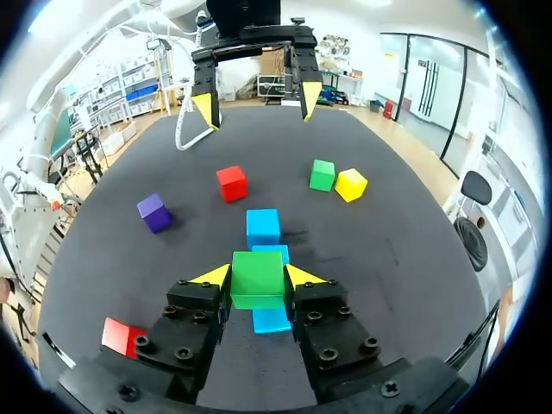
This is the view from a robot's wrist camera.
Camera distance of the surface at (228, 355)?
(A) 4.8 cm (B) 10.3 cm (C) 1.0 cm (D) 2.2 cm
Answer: B
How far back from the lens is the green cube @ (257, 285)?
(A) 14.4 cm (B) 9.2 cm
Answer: B
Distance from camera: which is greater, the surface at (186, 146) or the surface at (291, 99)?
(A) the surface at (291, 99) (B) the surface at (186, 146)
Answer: A
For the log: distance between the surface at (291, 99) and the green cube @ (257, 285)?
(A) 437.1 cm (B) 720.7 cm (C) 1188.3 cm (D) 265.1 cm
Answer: D
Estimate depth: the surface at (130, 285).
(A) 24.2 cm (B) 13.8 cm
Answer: B
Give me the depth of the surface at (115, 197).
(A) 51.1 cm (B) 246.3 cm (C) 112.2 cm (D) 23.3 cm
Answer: D
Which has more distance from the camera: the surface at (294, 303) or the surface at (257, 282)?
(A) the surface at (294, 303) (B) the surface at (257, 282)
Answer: B
